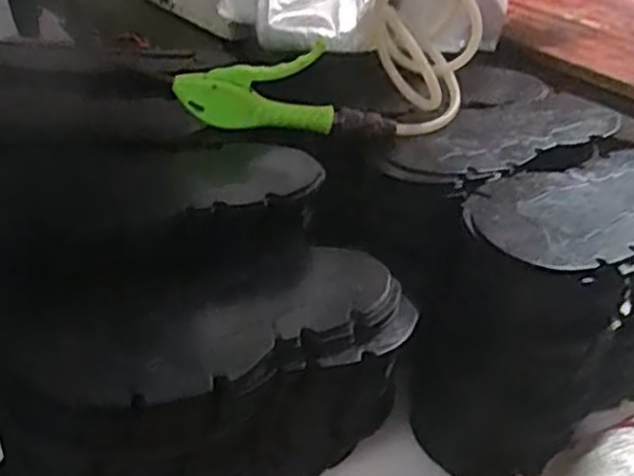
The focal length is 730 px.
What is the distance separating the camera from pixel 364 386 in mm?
491

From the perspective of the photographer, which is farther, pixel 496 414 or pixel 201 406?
pixel 496 414

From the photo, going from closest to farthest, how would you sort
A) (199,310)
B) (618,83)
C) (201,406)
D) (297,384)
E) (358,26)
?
1. (201,406)
2. (297,384)
3. (199,310)
4. (358,26)
5. (618,83)

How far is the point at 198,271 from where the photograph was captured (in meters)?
0.49

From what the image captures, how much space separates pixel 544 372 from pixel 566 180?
16.4 centimetres

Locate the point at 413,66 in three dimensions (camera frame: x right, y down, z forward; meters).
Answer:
(0.085, -0.153, 0.680)

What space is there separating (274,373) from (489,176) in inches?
10.05

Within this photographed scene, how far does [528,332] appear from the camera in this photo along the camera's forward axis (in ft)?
1.72

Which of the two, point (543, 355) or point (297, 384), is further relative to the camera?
point (543, 355)

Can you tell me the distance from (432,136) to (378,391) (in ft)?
0.78

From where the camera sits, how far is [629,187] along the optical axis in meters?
0.60

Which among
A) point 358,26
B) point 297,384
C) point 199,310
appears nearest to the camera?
point 297,384

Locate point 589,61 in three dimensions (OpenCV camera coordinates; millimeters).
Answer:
(311, -201, 885)

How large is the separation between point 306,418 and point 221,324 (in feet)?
0.28

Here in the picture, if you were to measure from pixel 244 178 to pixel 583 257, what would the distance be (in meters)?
0.24

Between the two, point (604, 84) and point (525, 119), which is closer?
point (525, 119)

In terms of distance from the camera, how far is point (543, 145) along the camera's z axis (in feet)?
2.15

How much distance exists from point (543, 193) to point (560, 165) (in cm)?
6.5

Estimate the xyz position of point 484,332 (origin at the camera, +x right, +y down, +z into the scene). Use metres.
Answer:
(0.122, 0.069, 0.543)

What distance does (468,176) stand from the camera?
0.59 m

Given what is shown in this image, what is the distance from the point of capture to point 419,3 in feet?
2.36

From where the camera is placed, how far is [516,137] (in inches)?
25.98

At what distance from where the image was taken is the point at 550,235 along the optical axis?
0.51m
